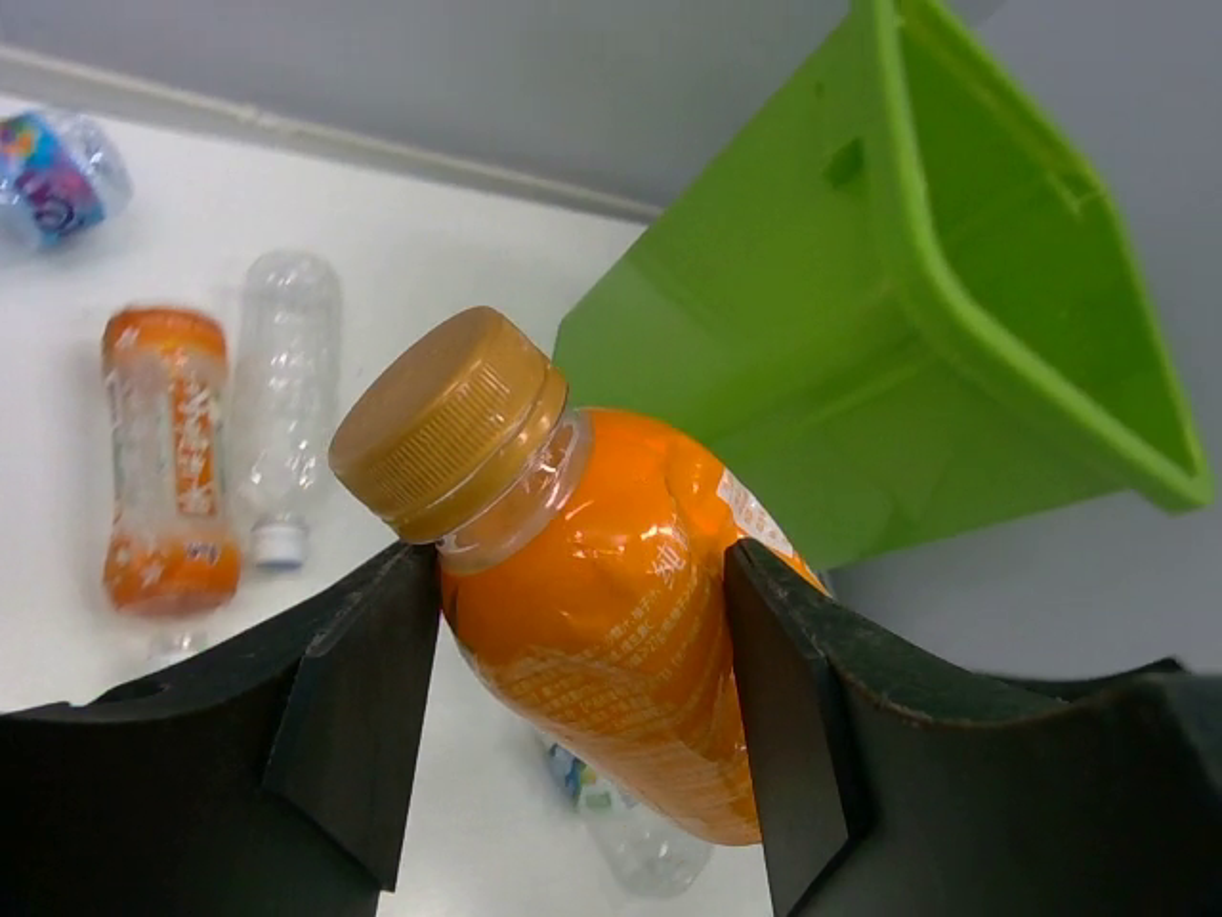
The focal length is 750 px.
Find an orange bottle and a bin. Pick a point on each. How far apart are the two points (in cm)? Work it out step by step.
Orange bottle: pixel (583, 526), depth ~ 12.6 cm
Bin: pixel (888, 304), depth ~ 33.9 cm
Offset across the image ~ 15.5 cm
Depth offset = 33.9 - 12.6 = 21.3 cm
Total distance = sqrt(offset across the image**2 + depth offset**2) = sqrt(15.5**2 + 21.3**2) = 26.3 cm
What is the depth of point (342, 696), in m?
0.095
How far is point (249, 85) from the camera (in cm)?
56.7
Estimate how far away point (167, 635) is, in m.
0.424
